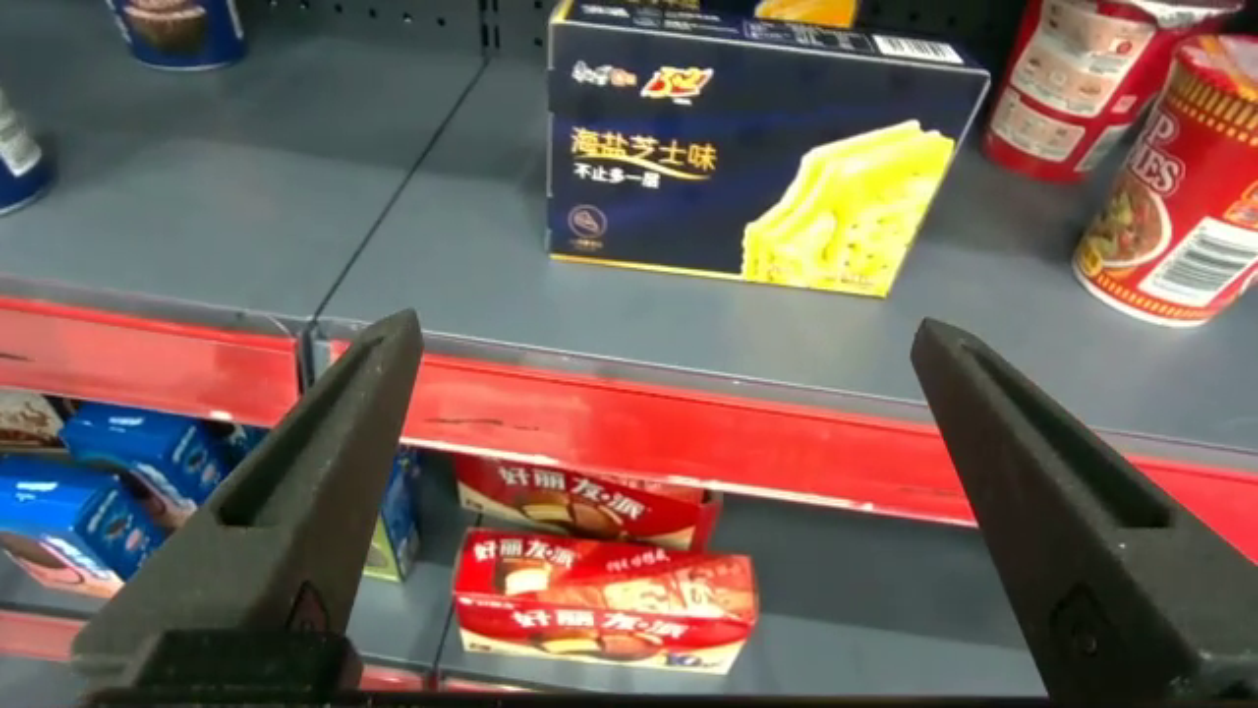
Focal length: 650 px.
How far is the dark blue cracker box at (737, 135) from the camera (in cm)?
26.8
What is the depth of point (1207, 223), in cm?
28.4
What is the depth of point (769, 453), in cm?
27.1
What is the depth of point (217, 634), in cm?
6.1
